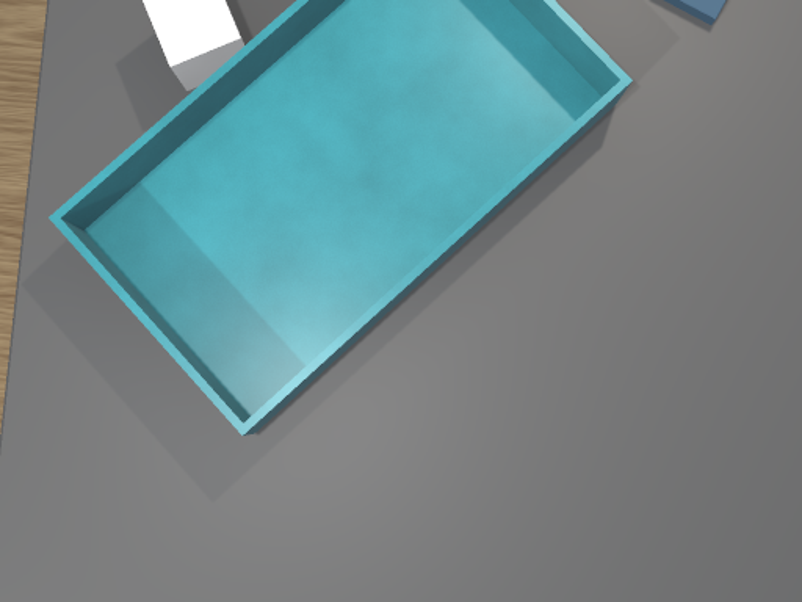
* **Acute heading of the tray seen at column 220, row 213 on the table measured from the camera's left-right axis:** 42 degrees
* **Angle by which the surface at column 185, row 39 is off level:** 0 degrees
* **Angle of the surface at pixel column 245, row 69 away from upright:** 0 degrees
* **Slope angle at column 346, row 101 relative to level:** 0 degrees
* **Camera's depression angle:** 84 degrees
